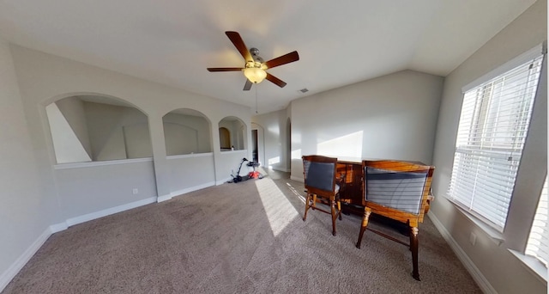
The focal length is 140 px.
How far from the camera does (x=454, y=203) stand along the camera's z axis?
175 centimetres

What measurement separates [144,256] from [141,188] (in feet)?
5.88

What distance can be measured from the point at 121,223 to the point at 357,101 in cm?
499

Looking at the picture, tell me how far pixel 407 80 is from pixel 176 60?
13.1ft

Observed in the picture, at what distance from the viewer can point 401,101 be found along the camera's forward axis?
9.14 feet

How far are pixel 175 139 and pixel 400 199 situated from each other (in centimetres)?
657

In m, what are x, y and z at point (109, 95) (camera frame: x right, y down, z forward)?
(-2.81, -0.87, 2.45)

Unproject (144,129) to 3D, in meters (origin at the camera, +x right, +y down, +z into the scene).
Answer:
(-4.34, -0.59, 4.81)

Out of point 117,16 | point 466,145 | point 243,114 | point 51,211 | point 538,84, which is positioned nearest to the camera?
point 538,84

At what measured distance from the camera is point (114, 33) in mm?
1633

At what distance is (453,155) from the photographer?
1908 mm

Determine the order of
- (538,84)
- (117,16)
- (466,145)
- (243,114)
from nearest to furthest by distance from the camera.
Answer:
(538,84) < (117,16) < (466,145) < (243,114)

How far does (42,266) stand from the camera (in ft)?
5.00

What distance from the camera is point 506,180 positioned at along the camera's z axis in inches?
47.5

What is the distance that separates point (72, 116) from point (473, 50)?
7.08 metres

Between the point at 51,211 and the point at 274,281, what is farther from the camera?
the point at 51,211

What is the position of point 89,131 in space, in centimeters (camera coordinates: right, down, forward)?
(-490, -40, 382)

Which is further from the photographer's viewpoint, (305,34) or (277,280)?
(305,34)

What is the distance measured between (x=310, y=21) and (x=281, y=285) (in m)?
2.63

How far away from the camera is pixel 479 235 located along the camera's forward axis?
1376 mm

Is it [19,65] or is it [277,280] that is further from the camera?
[19,65]

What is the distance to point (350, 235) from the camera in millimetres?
1959

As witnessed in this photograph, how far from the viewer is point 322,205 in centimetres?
283
